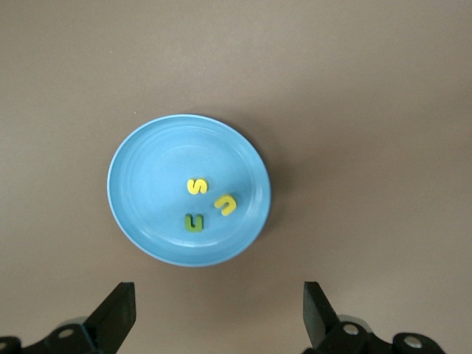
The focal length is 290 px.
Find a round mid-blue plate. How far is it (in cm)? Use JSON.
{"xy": [172, 150], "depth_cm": 34.9}
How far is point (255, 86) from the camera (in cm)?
32.9
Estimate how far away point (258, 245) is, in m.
0.396
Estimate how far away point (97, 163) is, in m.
0.359
